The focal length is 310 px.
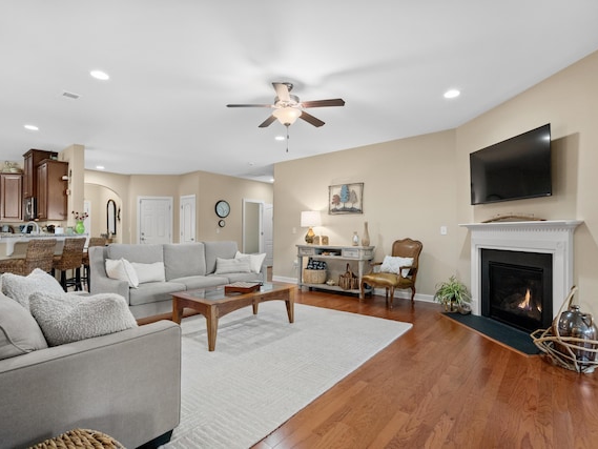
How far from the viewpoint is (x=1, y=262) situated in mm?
3988

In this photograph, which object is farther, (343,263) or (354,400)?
(343,263)

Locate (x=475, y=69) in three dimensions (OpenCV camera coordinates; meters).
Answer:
(1.68, -1.47, 3.00)

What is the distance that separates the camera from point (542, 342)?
276 cm

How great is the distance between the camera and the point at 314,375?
2.42 metres

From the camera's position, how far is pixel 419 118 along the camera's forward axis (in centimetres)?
424

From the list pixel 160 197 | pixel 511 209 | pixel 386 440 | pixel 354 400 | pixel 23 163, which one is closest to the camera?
pixel 386 440

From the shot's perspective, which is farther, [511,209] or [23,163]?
[23,163]

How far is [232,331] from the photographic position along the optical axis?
3415mm

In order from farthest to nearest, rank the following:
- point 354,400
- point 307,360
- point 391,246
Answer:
point 391,246
point 307,360
point 354,400

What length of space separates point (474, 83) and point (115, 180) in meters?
8.33

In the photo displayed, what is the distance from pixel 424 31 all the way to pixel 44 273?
323cm

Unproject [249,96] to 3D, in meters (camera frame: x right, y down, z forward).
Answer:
(-0.56, -1.45, 3.55)

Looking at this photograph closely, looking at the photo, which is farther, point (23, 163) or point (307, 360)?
point (23, 163)

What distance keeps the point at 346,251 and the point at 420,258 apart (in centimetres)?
120

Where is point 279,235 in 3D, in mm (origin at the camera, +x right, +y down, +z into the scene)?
(-440, 232, 6937)

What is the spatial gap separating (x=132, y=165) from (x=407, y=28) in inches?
268

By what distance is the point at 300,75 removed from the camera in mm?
3059

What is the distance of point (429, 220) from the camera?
4941 mm

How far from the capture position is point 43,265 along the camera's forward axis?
412cm

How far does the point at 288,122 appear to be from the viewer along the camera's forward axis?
3.30 meters

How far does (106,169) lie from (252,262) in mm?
5318

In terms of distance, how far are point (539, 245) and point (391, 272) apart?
6.59ft
